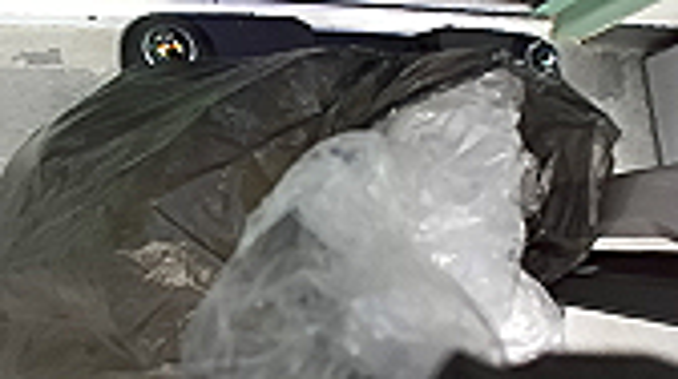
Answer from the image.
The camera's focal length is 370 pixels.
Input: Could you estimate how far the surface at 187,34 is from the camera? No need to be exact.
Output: 414 mm
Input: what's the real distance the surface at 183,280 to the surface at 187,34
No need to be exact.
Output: 364 mm
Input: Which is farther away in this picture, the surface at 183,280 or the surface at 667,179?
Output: the surface at 667,179
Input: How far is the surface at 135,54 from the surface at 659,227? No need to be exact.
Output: 477 mm
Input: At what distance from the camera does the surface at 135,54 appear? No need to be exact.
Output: 401 mm
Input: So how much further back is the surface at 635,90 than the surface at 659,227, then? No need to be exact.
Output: 766 mm
